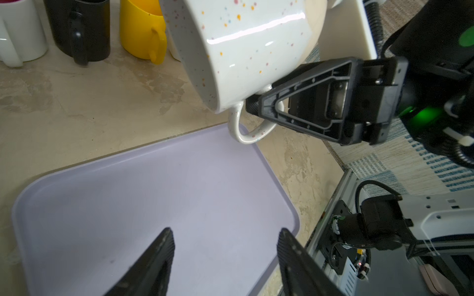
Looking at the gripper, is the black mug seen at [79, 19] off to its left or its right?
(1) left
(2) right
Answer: (1) left
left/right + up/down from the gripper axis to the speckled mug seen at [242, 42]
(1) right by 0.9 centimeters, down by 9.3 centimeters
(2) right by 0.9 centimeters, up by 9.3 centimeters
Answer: (2) right by 0.9 centimeters, up by 9.3 centimeters
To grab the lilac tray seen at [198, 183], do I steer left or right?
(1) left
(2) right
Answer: (1) left
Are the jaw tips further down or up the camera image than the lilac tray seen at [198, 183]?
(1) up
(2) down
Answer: (2) down
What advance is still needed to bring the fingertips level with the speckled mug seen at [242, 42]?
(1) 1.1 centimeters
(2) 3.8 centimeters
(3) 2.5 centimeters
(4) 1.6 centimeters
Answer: (2) 3.8 centimeters
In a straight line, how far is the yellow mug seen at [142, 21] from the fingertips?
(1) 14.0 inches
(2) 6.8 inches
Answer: (1) 14.0 inches
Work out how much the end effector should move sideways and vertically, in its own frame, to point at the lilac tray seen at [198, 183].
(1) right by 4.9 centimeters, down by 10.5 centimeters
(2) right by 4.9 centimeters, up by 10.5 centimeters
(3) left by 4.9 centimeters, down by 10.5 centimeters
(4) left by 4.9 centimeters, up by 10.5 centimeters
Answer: (3) left by 4.9 centimeters, down by 10.5 centimeters
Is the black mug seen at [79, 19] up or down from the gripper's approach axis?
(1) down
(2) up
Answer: (2) up
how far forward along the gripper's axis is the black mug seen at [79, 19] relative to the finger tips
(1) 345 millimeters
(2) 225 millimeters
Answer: (2) 225 millimeters
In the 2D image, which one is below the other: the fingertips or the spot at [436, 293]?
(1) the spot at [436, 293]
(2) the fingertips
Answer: (1) the spot at [436, 293]
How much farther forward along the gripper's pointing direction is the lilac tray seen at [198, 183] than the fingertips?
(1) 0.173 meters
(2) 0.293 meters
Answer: (1) 0.173 meters
